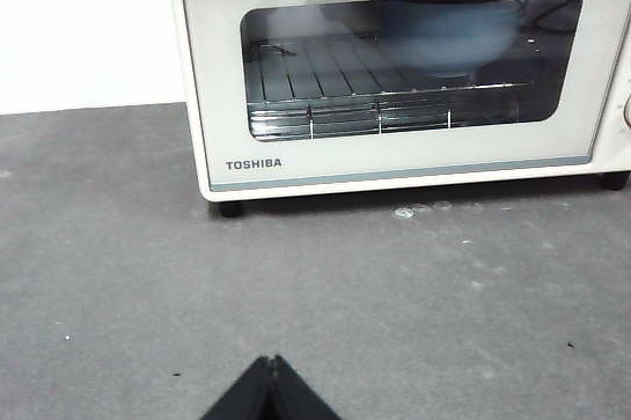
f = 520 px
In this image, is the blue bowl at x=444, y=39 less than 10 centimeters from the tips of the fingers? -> No.
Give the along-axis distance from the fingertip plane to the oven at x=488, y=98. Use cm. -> 28.8 centimeters.
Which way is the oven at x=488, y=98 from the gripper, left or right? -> Right.
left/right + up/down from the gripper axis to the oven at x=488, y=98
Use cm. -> Right 15.4 centimeters, then up 5.2 centimeters.
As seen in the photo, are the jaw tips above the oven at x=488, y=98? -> No.
